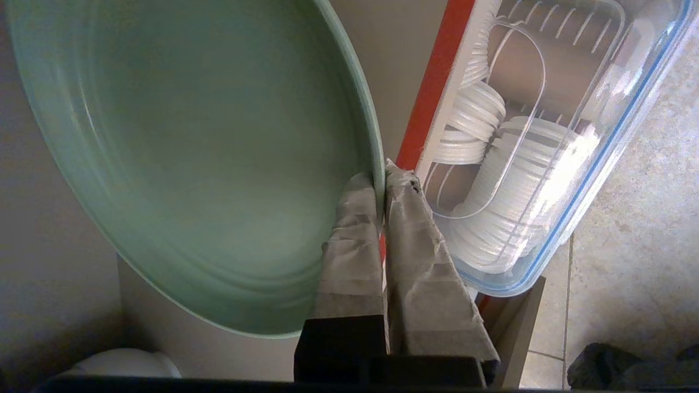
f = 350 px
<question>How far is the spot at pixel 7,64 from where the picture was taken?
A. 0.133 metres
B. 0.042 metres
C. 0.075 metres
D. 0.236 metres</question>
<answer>D. 0.236 metres</answer>
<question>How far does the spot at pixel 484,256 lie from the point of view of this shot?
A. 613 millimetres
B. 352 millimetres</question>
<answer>B. 352 millimetres</answer>
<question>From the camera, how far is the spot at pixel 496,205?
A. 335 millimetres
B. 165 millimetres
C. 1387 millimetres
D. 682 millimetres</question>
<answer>A. 335 millimetres</answer>
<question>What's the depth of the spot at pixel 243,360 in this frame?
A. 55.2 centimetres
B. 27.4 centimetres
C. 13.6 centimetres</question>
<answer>B. 27.4 centimetres</answer>
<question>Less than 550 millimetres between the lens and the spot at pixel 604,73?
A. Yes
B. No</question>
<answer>A. Yes</answer>
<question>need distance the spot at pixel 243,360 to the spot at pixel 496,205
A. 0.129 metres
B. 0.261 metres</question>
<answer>B. 0.261 metres</answer>
